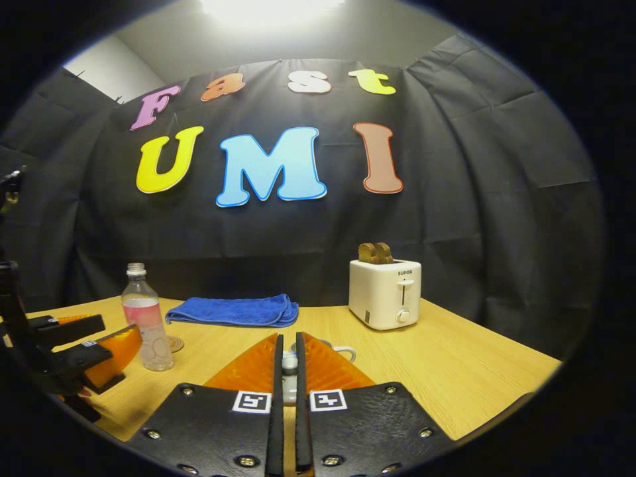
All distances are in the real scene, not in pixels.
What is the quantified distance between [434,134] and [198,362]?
3.652 feet

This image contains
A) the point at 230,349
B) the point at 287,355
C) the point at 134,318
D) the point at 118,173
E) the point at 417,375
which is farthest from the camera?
the point at 118,173

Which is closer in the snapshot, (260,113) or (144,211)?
(144,211)

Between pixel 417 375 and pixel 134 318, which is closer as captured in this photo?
pixel 134 318

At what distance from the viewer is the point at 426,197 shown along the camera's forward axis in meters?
0.686

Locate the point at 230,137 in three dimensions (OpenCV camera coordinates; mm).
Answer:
(-301, -423, 644)

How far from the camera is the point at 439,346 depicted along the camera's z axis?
1.020ft

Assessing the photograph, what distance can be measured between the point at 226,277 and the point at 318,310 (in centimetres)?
30.8

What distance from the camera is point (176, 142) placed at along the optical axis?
612 mm

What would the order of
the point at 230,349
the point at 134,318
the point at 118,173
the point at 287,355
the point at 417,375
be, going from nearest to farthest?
the point at 287,355 → the point at 134,318 → the point at 417,375 → the point at 230,349 → the point at 118,173

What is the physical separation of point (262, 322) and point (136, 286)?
1.070 feet

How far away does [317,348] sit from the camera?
116mm

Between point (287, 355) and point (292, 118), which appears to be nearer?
point (287, 355)

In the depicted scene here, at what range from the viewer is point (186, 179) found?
60.1 cm

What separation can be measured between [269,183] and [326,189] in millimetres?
179

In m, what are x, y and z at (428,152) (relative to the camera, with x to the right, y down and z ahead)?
(0.448, -0.379, 0.694)

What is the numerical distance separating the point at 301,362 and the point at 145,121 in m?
1.173

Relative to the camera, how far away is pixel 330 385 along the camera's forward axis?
3.01 inches

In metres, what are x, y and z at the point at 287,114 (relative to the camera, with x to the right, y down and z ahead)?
(-0.094, -0.533, 0.673)

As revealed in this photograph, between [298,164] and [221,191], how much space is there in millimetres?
268

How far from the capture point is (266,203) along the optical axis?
628 millimetres

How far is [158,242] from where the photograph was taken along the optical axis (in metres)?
0.576

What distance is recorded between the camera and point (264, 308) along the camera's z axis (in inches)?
20.84
